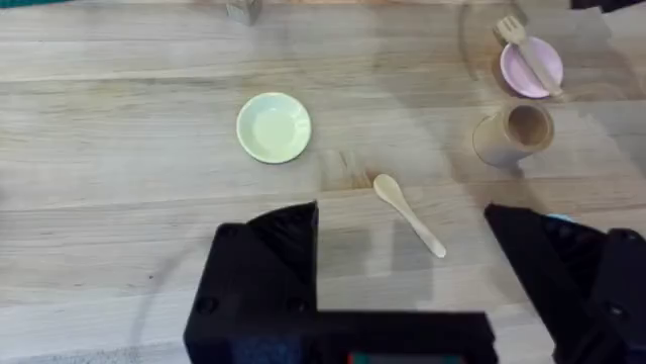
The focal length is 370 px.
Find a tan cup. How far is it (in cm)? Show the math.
Position in the image: (513, 135)
Edge pixels: (499, 110), (525, 156)
Span in pixels = sqrt((525 - 499)**2 + (156 - 110)**2) = 53 px
Physical span ~ 5.4 cm
Distance from the camera = focal length * physical span / span in pixels = 370 * 5.4 / 53 = 37.7 cm
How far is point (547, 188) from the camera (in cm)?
43.0
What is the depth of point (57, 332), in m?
0.347
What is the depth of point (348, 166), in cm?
40.9
